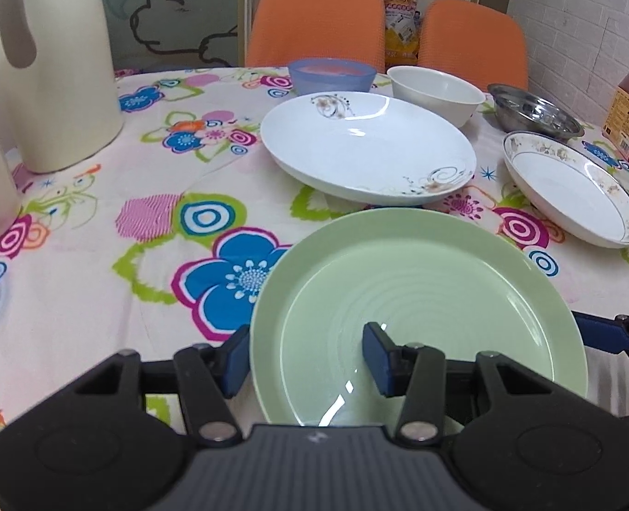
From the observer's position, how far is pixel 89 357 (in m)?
0.150

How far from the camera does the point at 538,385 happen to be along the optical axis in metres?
0.073

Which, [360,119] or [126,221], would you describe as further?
[360,119]

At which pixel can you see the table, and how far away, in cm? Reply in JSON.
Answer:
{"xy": [93, 264], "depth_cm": 19.2}

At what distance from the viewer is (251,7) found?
101.1 cm

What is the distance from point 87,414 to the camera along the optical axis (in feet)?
0.188

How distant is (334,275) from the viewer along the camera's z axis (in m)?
0.182

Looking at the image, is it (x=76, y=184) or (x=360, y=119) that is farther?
(x=360, y=119)

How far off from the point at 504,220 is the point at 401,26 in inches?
44.81

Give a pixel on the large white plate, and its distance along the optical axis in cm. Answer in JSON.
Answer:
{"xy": [367, 149], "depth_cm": 30.3}

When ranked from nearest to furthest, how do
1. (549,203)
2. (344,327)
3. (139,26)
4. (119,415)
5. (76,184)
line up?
(119,415) < (344,327) < (549,203) < (76,184) < (139,26)

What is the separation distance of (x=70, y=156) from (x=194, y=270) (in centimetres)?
21.1

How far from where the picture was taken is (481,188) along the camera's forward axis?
27.6 centimetres

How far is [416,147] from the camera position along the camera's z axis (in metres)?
0.302

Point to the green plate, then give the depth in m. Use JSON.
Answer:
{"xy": [415, 315], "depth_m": 0.171}

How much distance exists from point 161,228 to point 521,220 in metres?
0.281

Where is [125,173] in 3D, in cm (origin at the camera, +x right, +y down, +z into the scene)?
(-16.7, -7.1, 26.3)

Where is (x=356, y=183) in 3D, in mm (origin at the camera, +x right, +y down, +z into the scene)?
(33, -56, 262)

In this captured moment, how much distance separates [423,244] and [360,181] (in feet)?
0.293

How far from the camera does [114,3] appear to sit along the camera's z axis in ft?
3.336
